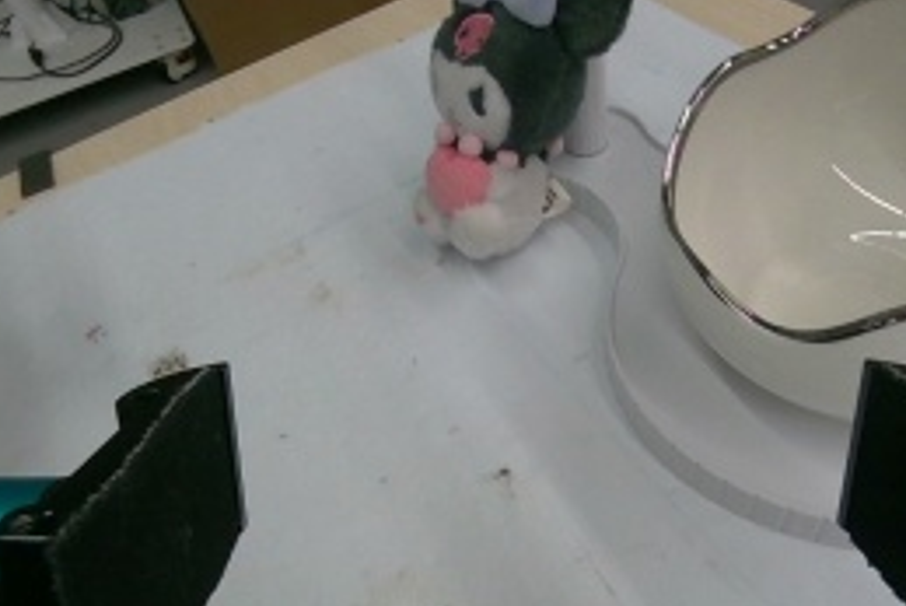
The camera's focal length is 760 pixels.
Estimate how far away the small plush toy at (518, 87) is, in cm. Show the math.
True size ≈ 5.8 cm
Endpoints: (434, 53), (577, 112)
Size in pixels = √((577 - 434)² + (112 - 53)²) = 155 px
Distance from the camera = focal length · true size / size in pixels = 760 · 5.8 / 155 = 28.4 cm
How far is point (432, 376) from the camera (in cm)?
29.8
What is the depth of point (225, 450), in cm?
9.5
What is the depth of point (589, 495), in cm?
25.5
